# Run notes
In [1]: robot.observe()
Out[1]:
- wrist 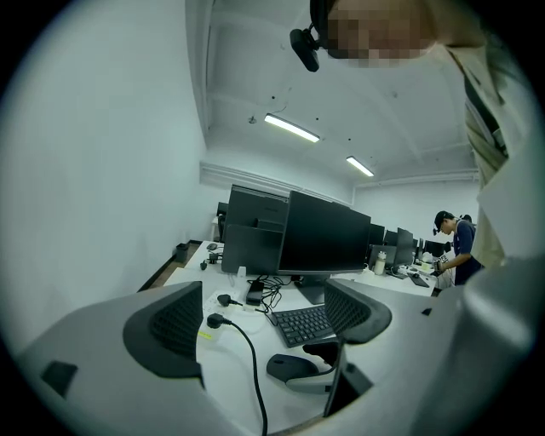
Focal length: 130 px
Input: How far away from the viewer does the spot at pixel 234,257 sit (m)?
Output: about 0.58 m
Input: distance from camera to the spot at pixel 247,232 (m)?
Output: about 0.60 m
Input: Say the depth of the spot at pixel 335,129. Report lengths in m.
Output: about 2.54 m
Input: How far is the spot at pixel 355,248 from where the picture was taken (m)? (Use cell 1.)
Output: about 0.59 m
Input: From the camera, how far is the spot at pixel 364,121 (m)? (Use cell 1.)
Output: about 2.00 m
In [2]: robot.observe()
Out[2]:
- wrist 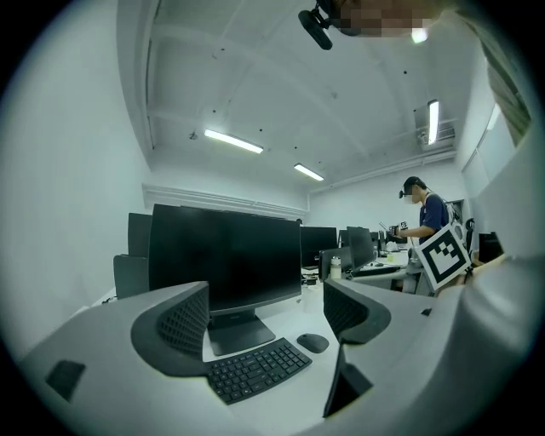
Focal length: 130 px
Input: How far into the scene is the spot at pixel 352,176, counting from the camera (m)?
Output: about 3.45 m
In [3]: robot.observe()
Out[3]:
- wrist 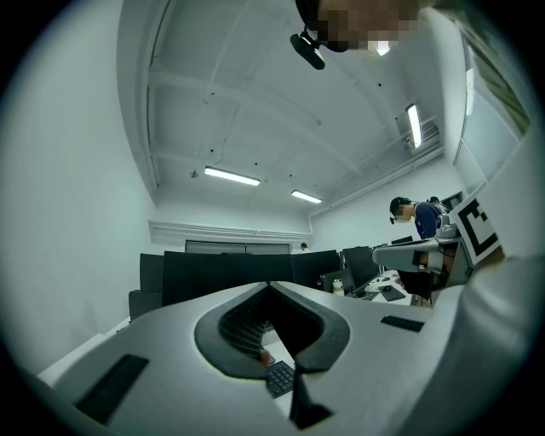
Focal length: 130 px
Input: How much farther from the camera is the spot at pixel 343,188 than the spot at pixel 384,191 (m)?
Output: about 0.98 m
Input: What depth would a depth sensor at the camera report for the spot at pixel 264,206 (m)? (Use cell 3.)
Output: about 4.28 m
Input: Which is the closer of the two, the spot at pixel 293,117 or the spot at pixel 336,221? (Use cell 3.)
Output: the spot at pixel 293,117
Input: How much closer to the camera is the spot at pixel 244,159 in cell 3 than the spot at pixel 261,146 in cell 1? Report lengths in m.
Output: 0.52 m
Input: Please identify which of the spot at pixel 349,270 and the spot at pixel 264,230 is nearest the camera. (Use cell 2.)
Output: the spot at pixel 264,230
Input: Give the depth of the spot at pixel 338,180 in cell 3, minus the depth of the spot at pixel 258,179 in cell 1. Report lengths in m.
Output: 0.55 m
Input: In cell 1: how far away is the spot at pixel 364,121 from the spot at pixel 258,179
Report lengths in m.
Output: about 2.85 m
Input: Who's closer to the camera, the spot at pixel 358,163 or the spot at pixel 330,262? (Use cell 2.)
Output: the spot at pixel 330,262
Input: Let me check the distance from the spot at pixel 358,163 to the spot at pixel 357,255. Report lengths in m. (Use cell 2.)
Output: about 3.94 m
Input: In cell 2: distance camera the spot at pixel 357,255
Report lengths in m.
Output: about 0.84 m
